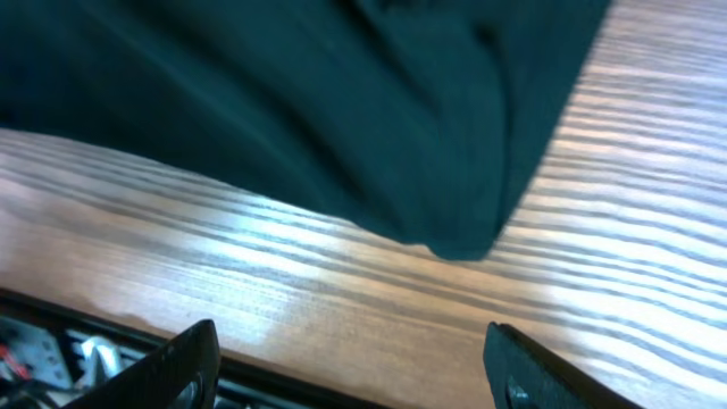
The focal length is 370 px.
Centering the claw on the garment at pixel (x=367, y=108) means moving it 0.3 cm right and 4.0 cm up.
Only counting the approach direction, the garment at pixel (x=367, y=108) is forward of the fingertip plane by 10.5 cm.
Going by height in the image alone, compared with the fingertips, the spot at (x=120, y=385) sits lower.
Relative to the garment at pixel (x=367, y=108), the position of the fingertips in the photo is lower.
